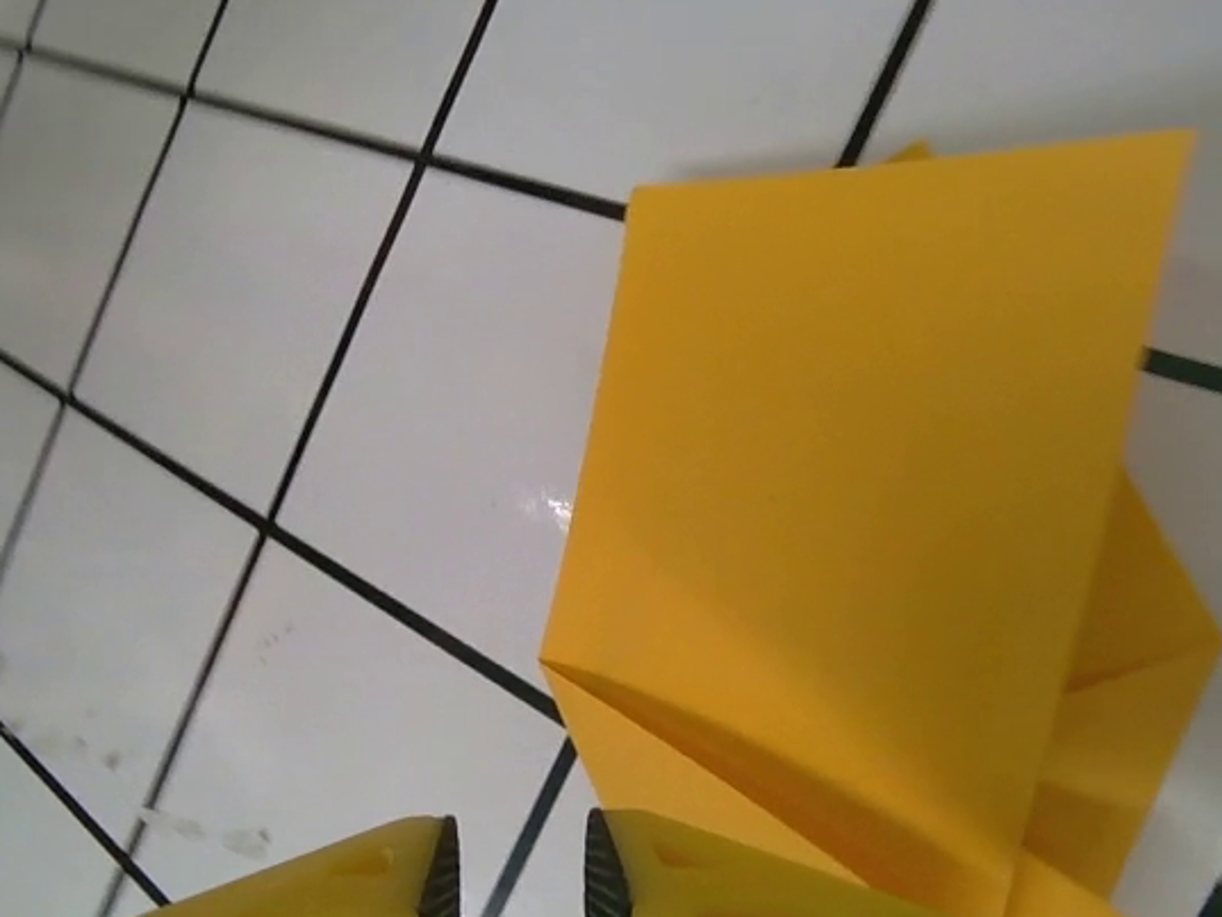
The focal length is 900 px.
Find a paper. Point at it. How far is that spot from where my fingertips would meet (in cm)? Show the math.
Where the fingertips would meet: pixel (524, 860), depth ≈ 9.3 cm
Paper: pixel (870, 497), depth ≈ 14.9 cm
Forward = object depth − fingertip depth = 14.9 − 9.3 = 5.6 cm
Right of the fingertips ≈ 5.9 cm
Down from the fingertips ≈ -4.0 cm
Straight-line distance = √(forward² + right² + down²) = √(5.6² + 5.9² + (-4.0)²) = 9.1 cm
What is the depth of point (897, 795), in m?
0.144
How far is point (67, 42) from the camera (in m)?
0.308
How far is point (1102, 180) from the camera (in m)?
0.129
